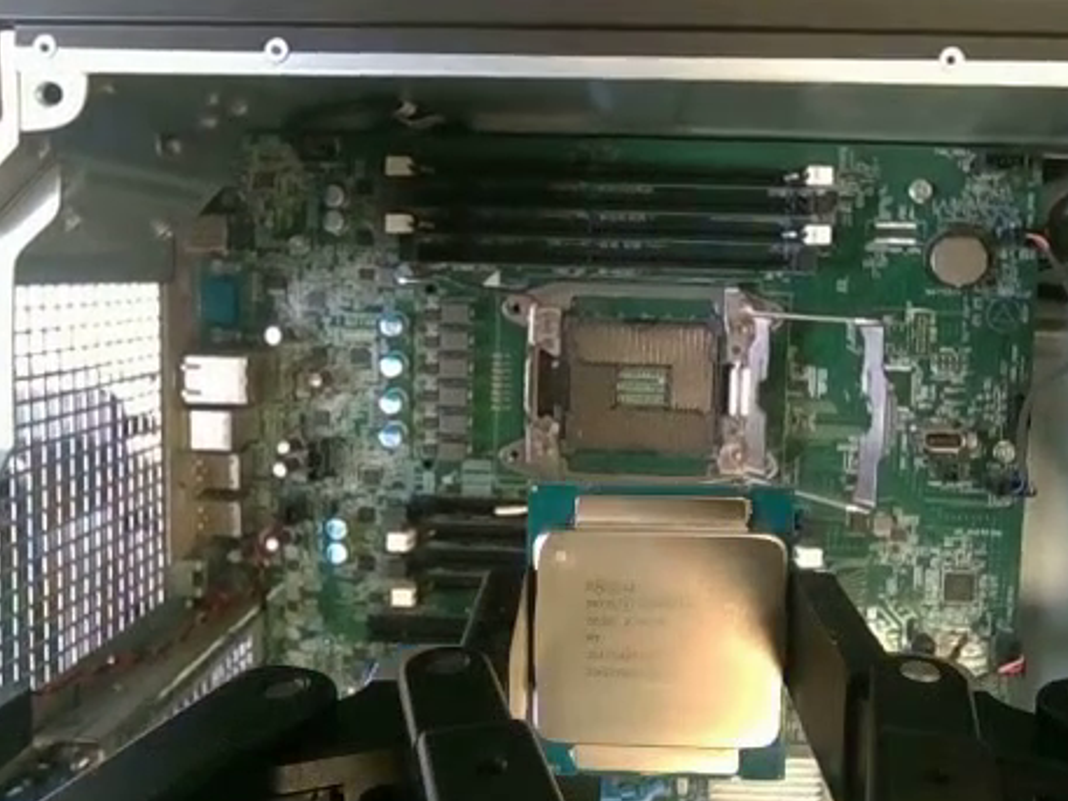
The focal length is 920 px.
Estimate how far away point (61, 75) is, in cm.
19.6
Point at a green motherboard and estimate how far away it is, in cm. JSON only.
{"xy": [477, 316], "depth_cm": 34.6}
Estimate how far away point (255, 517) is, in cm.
35.1
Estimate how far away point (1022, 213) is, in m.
0.335
